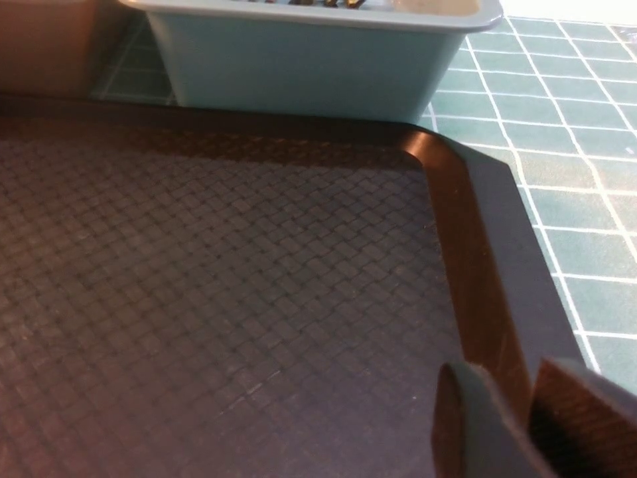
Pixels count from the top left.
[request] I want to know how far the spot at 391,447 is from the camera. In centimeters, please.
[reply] 23.2 cm
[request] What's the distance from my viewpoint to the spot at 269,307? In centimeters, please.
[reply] 28.2 cm
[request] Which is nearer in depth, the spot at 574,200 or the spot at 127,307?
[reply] the spot at 127,307
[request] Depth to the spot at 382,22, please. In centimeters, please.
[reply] 33.3 cm
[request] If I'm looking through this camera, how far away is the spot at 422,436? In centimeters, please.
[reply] 23.7 cm
